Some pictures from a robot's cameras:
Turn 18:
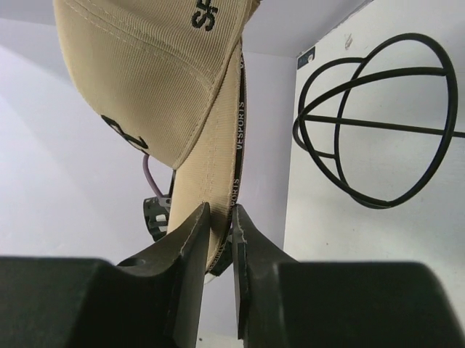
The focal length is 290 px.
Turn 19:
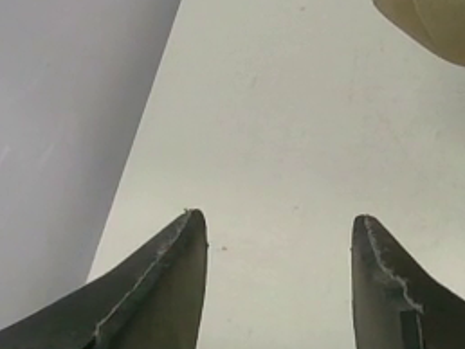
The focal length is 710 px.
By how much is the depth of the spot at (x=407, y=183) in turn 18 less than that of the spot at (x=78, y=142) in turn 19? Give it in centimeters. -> 56.4
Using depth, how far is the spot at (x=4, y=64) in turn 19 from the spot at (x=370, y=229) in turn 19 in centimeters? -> 86.0
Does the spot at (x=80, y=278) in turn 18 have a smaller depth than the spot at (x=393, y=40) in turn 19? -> Yes
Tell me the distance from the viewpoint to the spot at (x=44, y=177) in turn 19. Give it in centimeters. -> 96.7
